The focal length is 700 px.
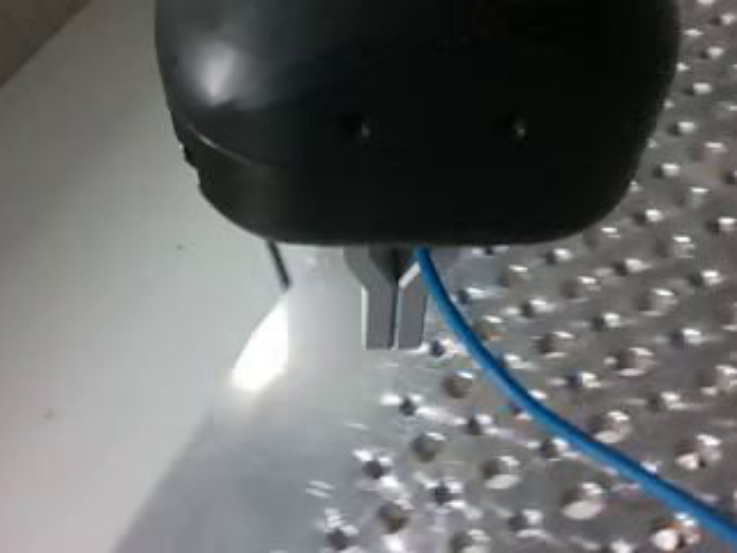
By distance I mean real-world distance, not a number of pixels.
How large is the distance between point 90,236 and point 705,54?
1.49 m

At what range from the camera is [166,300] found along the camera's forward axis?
1.32m

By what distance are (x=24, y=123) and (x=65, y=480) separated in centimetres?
132.3

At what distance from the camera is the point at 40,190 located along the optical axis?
1.76m

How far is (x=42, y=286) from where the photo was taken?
148.1 centimetres

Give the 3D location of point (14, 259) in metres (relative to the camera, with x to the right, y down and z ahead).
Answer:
(-0.814, -0.040, 1.589)

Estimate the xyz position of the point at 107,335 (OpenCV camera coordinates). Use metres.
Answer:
(-0.498, 0.112, 1.314)

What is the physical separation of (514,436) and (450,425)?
17 mm

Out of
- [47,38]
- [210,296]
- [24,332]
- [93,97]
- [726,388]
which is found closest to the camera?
[726,388]

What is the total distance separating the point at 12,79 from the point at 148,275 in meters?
1.32

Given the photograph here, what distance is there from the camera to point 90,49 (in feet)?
7.36

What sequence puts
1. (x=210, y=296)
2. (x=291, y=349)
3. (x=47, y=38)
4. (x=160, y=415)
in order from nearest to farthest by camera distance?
(x=291, y=349)
(x=160, y=415)
(x=210, y=296)
(x=47, y=38)

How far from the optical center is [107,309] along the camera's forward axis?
1.36 m

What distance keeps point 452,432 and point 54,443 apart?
116.4cm

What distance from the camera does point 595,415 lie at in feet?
0.58

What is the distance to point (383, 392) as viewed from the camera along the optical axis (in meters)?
0.20

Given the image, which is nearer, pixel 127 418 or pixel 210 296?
pixel 127 418

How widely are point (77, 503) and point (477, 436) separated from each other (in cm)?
106.7

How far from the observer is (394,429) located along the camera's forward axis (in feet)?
0.63

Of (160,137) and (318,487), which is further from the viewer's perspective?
(160,137)

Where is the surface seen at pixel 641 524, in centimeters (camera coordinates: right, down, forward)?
(6.1, 5.5, 15.8)

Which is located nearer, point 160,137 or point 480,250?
point 480,250

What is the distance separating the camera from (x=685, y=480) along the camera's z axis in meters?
0.16
